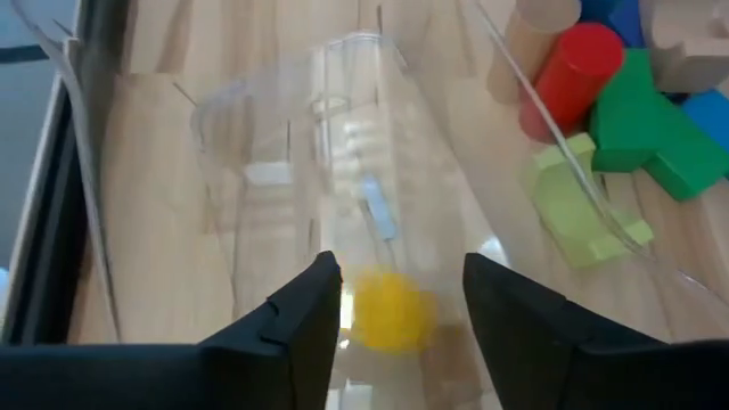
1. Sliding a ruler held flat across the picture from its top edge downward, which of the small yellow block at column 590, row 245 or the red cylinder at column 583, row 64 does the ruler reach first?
the red cylinder
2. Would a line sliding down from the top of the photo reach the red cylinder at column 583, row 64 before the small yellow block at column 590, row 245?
yes
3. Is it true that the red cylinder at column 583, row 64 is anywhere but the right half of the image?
no
